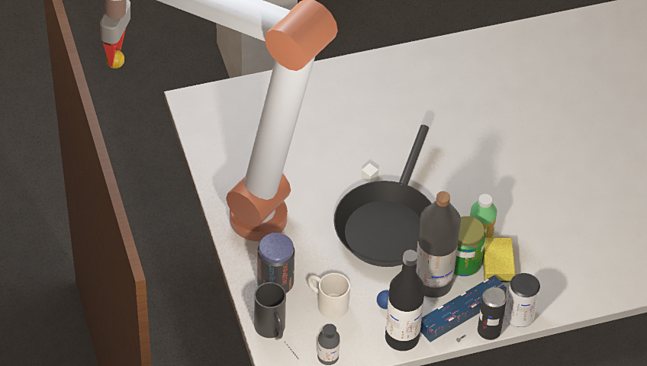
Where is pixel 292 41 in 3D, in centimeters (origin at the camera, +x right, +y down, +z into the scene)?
(-6.1, -28.1, 402.0)

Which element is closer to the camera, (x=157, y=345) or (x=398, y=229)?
(x=398, y=229)

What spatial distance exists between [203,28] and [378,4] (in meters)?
0.533

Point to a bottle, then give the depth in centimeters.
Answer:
(405, 306), 431.4 centimeters

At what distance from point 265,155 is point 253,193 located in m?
0.159

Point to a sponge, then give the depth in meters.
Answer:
[498,258], 4.569 meters

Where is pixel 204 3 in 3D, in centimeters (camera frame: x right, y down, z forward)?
(-24.7, -37.2, 418.0)

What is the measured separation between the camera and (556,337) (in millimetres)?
5340

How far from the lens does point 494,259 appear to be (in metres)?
4.568

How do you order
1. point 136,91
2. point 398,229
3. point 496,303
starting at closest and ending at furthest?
1. point 496,303
2. point 398,229
3. point 136,91

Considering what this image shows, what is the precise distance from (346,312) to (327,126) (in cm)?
55.0

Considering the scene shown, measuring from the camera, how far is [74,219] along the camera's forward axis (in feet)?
16.448

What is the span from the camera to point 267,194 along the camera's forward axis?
14.849ft

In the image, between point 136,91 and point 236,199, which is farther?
point 136,91

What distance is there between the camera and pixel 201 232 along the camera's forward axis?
5524 mm

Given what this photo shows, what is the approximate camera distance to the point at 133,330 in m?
4.143

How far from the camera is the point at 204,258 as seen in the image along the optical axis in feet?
17.949

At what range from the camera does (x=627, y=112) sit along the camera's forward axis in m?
4.903

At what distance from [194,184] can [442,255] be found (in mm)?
659
